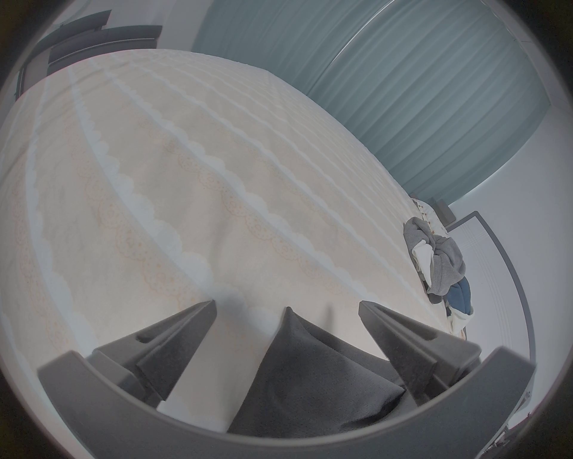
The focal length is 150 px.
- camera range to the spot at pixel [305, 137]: 301 millimeters
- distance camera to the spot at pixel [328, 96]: 1031 millimeters
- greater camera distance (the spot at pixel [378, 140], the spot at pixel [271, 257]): the spot at pixel [378, 140]
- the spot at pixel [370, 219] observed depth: 268 millimeters
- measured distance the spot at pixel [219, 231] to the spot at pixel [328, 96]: 1512 millimeters
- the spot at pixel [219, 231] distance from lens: 107 millimeters
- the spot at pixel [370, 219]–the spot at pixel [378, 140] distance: 1293 millimeters
